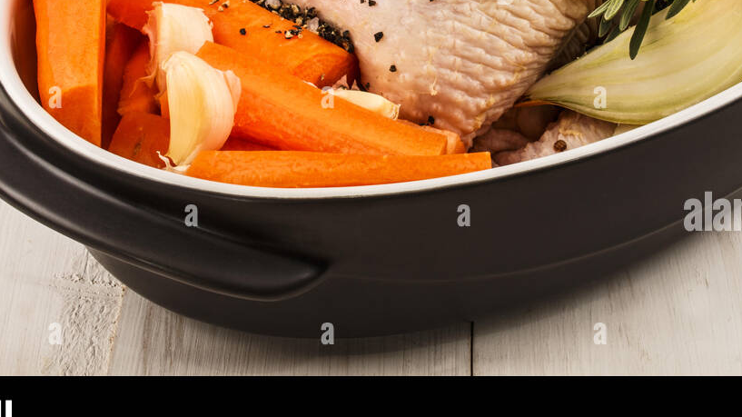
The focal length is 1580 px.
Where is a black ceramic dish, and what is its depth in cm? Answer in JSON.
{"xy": [421, 222], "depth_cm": 44.0}
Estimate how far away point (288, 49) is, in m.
0.50
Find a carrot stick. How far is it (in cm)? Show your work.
Location: (328, 167)
Opposite edges: (186, 170), (489, 165)
Size in the image = sqrt((489 - 186)^2 + (170 - 165)^2) = 303 px
Physical size: about 8.8 cm
Depth = focal length * physical size / size in the image = 1580 * 8.8 / 303 = 45.9 cm
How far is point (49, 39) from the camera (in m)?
0.49
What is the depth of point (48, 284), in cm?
53.0
